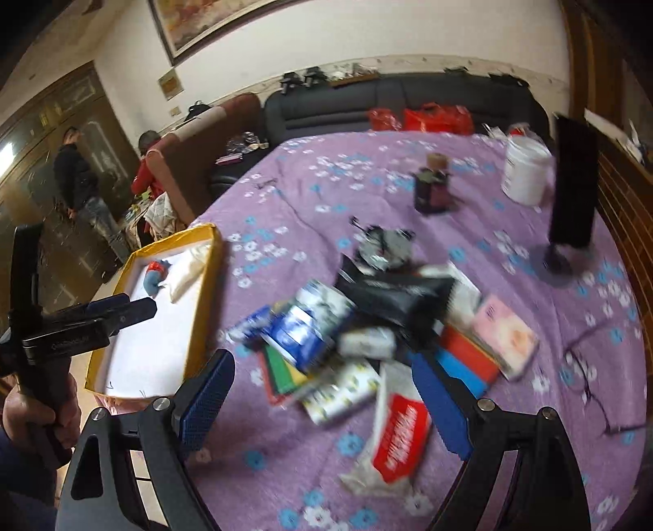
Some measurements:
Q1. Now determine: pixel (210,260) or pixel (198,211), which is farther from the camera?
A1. pixel (198,211)

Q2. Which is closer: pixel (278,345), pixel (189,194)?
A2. pixel (278,345)

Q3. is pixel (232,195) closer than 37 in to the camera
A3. Yes

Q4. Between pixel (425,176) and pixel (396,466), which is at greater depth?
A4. pixel (425,176)

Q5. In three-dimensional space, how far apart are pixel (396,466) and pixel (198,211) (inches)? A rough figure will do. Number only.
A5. 63

